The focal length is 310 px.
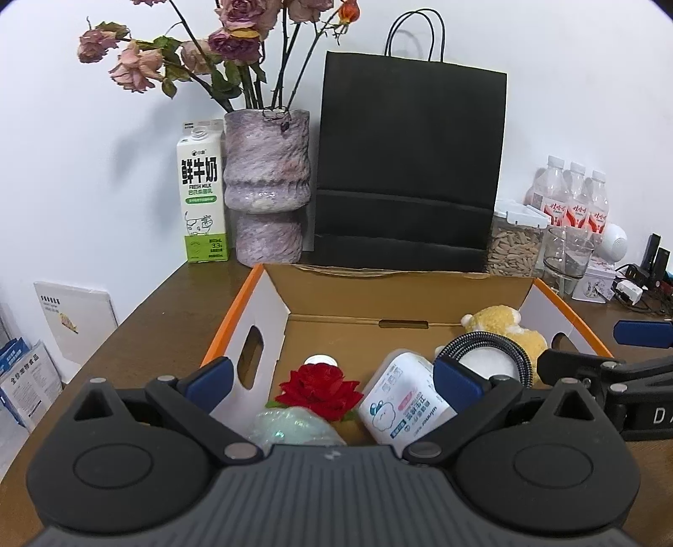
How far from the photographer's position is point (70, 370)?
883 mm

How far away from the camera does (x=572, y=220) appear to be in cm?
45.2

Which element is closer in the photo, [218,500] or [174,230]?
[218,500]

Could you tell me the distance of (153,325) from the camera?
1.111 ft

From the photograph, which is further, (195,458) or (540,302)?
(540,302)

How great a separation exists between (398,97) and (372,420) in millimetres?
382

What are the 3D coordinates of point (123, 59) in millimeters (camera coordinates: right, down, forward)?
(-253, -267, 239)

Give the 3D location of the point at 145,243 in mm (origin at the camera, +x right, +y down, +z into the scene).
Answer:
(-423, -86, 613)

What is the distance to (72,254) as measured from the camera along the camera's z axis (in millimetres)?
646

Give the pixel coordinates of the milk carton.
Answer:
[202, 194]

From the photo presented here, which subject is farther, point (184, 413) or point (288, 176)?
point (288, 176)

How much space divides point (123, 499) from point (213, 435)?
29 mm

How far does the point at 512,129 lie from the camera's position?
1.468 feet

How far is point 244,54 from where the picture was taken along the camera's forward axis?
0.284 meters

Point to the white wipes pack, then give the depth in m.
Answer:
(406, 406), 0.187 m

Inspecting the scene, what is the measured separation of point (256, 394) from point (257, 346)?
47 millimetres

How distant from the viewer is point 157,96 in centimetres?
46.8

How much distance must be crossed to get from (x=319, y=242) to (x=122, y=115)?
0.519 meters

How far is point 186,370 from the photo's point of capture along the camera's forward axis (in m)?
0.278
